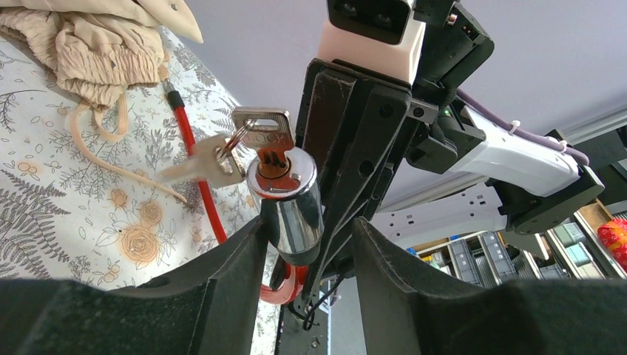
side-to-side offset of the beige garment located at (144, 15) from fingertips
About 0.215 m left, I think.

So how far away from us is the beige garment located at (144, 15) in this picture?
Close to 0.400 m.

side-to-side offset of the cylinder located at (288, 194) from fingertips
Should be 0.007 m left.

what is distance of the cylinder located at (288, 194) to the camera
The depth is 0.111 m.

